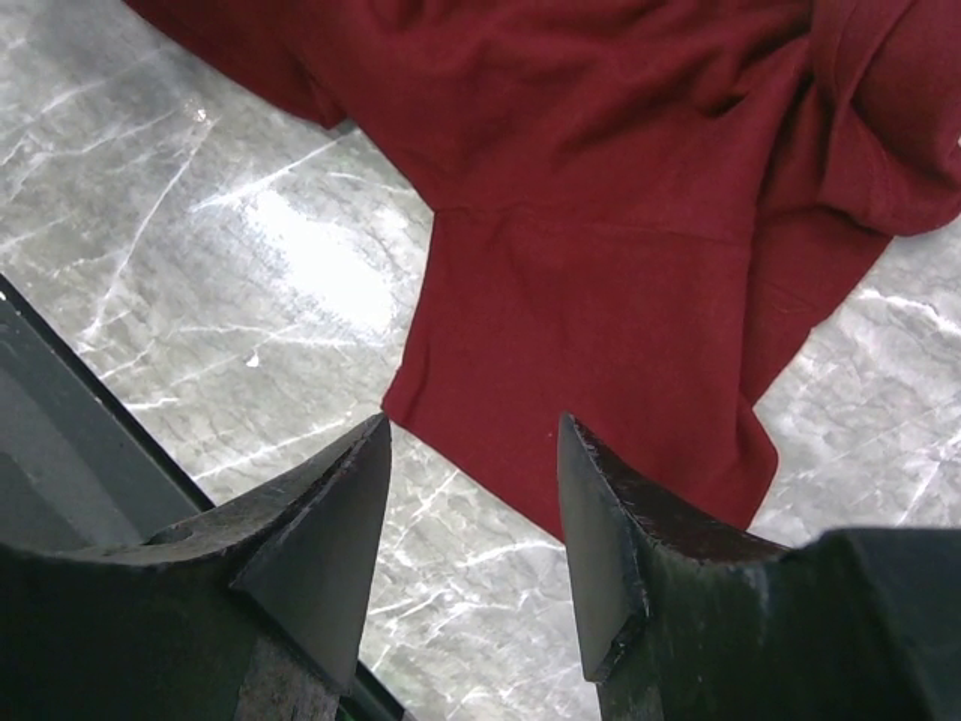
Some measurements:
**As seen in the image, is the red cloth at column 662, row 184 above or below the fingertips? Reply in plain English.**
In the image, the red cloth at column 662, row 184 is above the fingertips.

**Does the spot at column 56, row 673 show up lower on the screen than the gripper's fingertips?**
Yes.

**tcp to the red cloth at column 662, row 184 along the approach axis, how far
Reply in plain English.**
The axial distance from the jaws to the red cloth is 5.8 inches.

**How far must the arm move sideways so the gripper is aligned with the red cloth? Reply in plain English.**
Measured sideways from the fingers, the position of the red cloth is 3.2 inches to the right.

